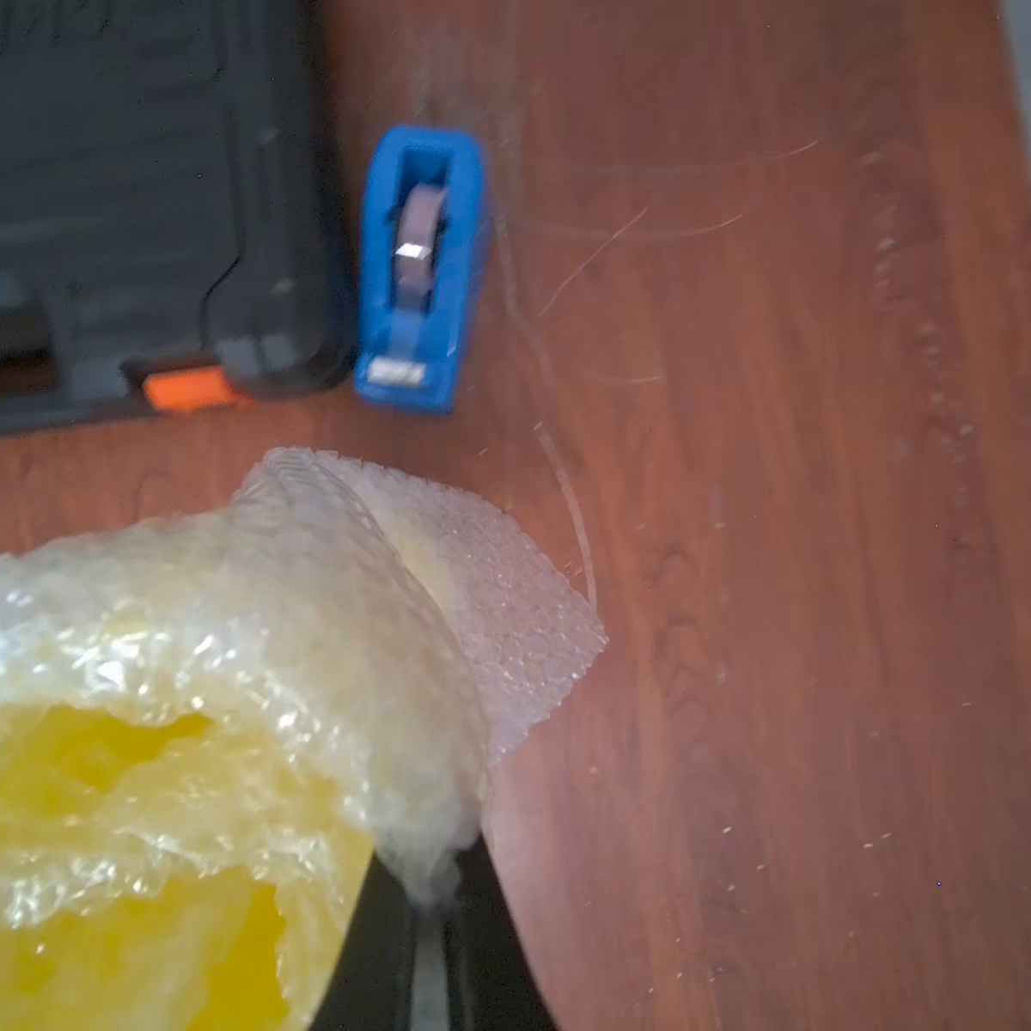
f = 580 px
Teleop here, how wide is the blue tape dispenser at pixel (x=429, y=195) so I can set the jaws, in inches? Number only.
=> 2.3
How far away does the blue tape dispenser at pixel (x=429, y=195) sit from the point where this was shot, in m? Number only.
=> 0.266
